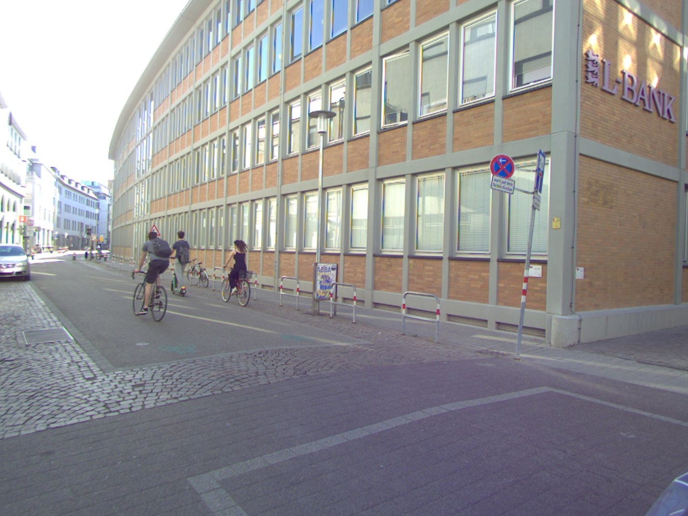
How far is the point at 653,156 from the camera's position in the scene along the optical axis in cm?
1106

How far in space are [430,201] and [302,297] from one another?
540cm

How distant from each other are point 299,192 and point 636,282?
9.72 meters

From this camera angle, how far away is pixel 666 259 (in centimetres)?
1172

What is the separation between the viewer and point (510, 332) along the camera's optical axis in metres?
9.60

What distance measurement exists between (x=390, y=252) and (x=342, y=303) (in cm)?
220

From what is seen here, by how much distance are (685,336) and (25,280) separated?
66.7ft

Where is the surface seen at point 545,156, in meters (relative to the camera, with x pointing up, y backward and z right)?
(1.56, -7.78, 3.19)

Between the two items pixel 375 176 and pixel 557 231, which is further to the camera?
pixel 375 176

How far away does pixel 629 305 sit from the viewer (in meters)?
10.5

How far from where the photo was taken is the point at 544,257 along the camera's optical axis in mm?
9319

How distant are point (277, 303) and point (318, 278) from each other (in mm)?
2307

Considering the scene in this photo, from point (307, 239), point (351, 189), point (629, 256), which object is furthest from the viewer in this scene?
point (307, 239)

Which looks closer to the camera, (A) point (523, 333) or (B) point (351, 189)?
(A) point (523, 333)

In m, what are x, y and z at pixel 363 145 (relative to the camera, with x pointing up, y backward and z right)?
(3.05, -13.34, 0.54)

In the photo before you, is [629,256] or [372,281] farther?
[372,281]

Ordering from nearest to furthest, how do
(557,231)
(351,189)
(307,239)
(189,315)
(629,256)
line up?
(557,231) → (189,315) → (629,256) → (351,189) → (307,239)

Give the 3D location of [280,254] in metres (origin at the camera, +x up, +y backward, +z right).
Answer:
(0.13, -16.86, -2.30)

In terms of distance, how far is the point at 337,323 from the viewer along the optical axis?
9.97m

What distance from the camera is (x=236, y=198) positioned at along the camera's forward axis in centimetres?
2004

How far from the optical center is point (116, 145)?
182ft

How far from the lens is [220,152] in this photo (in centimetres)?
2199

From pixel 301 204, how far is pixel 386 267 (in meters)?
4.65
